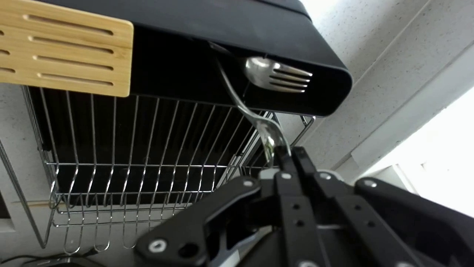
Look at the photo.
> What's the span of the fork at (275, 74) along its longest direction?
It measures roughly 5.9cm.
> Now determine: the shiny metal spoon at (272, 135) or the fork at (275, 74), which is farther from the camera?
The fork, by depth.
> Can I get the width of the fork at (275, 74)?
2.4cm or so.
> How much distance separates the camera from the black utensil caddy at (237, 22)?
22.7cm from the camera.
